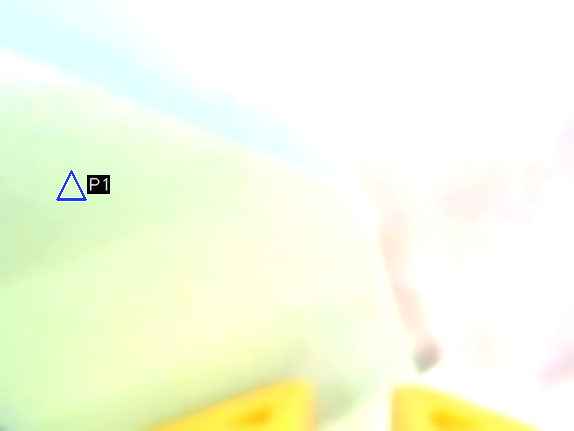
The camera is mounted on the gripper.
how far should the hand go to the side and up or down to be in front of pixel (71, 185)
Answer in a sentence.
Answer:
You point straight at pixel (71, 185) after moving 3.1 cm left and 3.9 cm up.
